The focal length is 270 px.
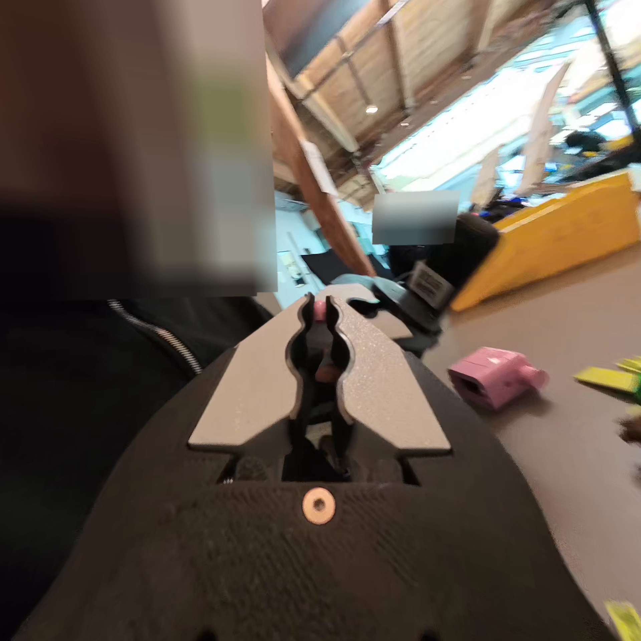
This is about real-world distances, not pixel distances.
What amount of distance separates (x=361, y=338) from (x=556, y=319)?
0.333 m

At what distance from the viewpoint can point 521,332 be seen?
12.78 inches

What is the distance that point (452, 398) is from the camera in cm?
7.6

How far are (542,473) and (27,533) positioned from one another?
0.912 feet

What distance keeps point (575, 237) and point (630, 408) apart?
1.177 feet

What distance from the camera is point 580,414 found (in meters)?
0.183

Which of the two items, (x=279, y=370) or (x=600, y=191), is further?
(x=600, y=191)

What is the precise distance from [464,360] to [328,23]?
2.753m

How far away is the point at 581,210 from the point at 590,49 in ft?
21.634

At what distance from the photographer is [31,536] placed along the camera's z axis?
13.3 cm

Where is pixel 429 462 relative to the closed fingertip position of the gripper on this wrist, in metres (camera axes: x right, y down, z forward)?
(0.025, 0.047, -0.092)

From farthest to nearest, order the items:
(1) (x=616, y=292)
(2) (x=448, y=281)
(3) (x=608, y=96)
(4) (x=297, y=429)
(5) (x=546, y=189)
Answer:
(3) (x=608, y=96) → (5) (x=546, y=189) → (1) (x=616, y=292) → (2) (x=448, y=281) → (4) (x=297, y=429)

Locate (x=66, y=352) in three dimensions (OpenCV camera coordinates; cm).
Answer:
(-17.2, 2.2, 18.2)

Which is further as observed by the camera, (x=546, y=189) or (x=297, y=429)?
(x=546, y=189)

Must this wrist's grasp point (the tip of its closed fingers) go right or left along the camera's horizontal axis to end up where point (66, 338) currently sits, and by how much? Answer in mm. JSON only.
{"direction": "left", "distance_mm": 176}

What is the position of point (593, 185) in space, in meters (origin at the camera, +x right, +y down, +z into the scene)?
(0.476, -0.235, 0.469)

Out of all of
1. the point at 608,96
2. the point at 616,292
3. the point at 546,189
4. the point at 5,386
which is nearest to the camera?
the point at 5,386

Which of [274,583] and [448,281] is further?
[448,281]

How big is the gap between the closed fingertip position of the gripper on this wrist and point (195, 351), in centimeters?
15.5

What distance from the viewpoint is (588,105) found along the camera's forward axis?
4260 millimetres

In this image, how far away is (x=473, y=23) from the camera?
4098 millimetres

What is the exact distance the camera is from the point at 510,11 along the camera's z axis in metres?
4.213

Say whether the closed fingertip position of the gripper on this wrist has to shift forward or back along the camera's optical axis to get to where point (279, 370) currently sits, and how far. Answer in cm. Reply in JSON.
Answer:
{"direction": "back", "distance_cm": 6.7}

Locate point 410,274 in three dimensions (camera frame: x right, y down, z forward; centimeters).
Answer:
(60.2, -30.8, 179.4)

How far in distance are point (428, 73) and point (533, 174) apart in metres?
5.236

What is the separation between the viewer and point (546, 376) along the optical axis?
209mm

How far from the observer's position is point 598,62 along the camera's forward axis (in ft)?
13.406
